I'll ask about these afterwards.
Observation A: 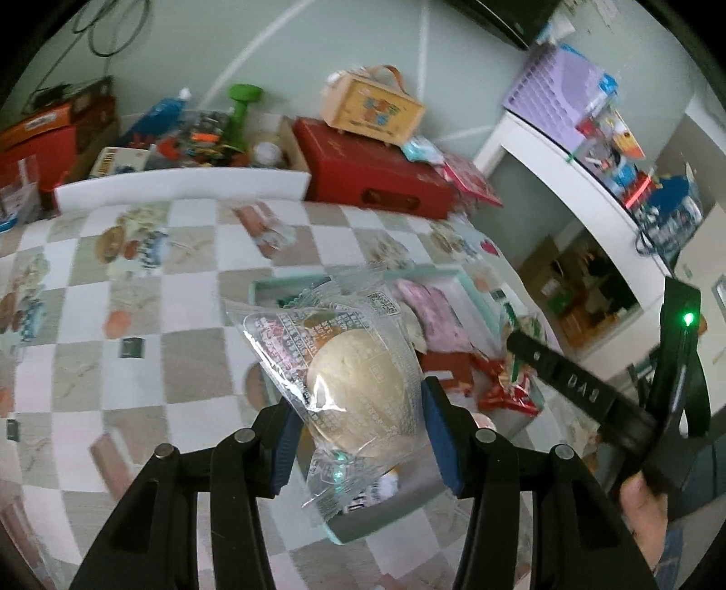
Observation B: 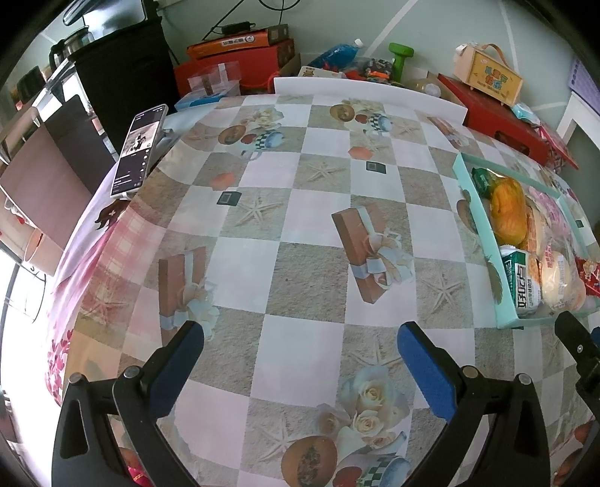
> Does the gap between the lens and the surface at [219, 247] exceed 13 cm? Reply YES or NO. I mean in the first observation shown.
YES.
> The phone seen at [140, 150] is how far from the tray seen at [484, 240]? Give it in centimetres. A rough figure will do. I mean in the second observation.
46 cm.
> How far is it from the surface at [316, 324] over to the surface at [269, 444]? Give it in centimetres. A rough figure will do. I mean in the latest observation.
10 cm.
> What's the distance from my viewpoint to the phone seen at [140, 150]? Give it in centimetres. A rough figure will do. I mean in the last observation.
26 cm.
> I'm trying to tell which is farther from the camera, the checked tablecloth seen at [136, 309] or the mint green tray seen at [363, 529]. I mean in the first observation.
The checked tablecloth.
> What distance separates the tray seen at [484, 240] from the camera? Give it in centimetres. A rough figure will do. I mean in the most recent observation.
19 cm.
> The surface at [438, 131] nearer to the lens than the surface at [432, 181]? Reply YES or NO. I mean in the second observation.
NO.
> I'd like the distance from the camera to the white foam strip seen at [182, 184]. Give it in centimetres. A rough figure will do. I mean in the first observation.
29 cm.
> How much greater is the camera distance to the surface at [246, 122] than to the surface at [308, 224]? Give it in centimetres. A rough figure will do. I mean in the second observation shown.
10 cm.
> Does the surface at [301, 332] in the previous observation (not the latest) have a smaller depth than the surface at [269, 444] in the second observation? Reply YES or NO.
YES.
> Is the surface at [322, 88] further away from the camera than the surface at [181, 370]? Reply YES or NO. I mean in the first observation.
YES.
